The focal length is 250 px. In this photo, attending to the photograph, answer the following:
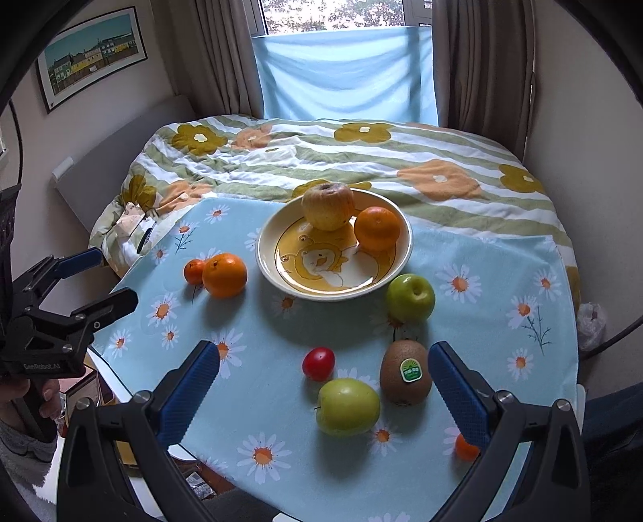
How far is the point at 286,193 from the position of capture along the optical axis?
771 mm

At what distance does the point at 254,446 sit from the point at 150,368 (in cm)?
18.0

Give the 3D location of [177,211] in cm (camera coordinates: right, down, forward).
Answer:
(-53.6, -23.4, 78.1)

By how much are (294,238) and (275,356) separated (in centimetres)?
17.0

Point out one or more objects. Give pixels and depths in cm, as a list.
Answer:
- cream bowl (403,251): 27.9 cm
- brown kiwi (404,372): 18.9 cm
- red cherry tomato (318,363): 21.8 cm
- bed (401,161): 80.1 cm
- desk (502,281): 26.3 cm
- small orange fruit (463,449): 14.6 cm

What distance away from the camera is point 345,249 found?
1.060ft

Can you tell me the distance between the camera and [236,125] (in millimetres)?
1227

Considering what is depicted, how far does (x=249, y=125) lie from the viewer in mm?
1234

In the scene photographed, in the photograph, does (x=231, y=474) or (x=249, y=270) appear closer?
(x=231, y=474)

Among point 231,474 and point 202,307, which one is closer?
point 231,474

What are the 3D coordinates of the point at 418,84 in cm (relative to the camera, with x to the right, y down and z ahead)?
(55.7, -111.2, 103.9)

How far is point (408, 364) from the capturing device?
7.57 inches

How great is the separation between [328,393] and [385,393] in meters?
0.053

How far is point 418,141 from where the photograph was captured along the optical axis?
34.23 inches

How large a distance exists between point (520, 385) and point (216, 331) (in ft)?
1.186

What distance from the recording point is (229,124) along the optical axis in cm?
122.3

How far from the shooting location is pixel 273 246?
0.336 metres

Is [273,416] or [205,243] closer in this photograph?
[273,416]
